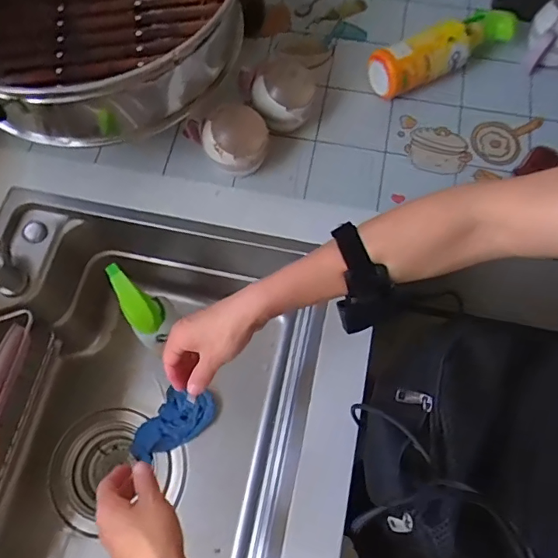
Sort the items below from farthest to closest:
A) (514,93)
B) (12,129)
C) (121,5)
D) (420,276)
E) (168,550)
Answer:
(514,93) > (121,5) > (12,129) > (420,276) > (168,550)

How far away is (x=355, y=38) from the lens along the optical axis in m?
0.774

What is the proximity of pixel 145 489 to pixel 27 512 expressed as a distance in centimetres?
48.2

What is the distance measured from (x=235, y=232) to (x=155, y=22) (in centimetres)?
29.6

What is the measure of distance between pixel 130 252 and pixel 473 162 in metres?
0.512

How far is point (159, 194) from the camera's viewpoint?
0.682 m

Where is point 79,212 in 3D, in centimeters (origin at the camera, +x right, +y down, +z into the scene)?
(-27.3, -9.1, 65.0)

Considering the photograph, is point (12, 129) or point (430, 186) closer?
point (12, 129)

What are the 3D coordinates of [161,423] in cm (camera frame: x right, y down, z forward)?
(-18.1, 22.2, 72.5)

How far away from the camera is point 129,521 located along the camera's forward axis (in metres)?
0.382

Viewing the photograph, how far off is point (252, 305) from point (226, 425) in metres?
0.429

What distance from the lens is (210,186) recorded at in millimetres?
654

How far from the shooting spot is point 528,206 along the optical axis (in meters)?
0.345

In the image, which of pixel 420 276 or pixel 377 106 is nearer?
pixel 420 276

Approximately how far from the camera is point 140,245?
2.317 ft

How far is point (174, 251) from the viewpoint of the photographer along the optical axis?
27.71 inches

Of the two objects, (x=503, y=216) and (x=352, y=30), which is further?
(x=352, y=30)

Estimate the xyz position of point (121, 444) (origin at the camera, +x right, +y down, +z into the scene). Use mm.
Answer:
(-263, 278, 785)

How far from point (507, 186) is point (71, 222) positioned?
1.828ft

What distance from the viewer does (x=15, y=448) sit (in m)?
0.629

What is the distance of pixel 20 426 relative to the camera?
638mm

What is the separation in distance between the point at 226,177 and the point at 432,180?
0.925 ft

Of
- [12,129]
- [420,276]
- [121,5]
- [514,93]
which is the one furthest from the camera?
[514,93]
